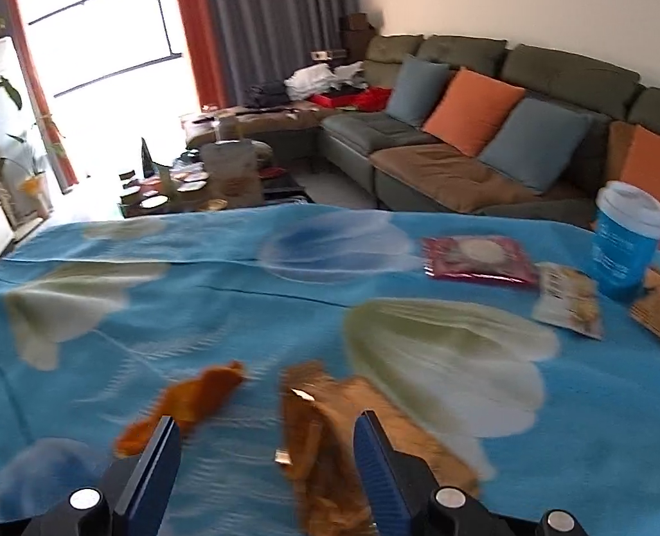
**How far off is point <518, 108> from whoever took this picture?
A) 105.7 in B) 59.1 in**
B

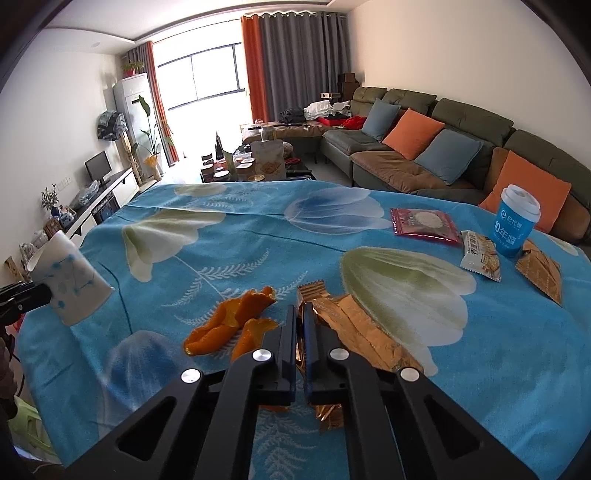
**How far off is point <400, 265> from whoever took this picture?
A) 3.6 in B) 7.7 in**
B

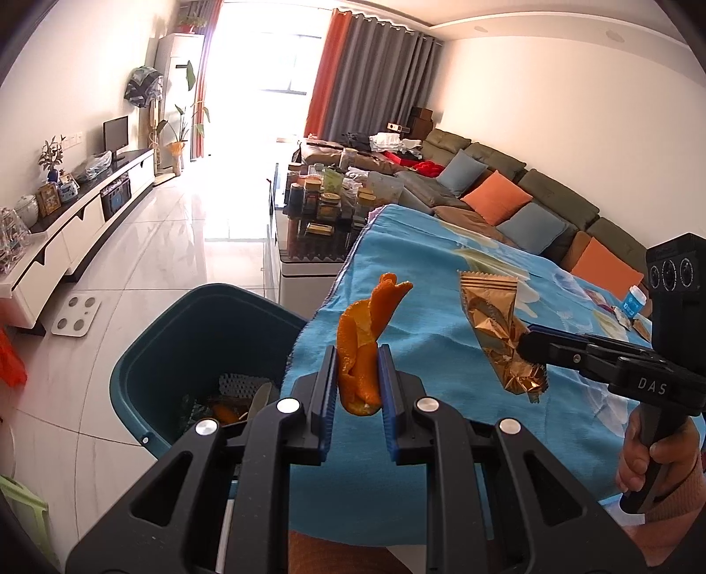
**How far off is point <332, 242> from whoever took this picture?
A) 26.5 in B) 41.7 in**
B

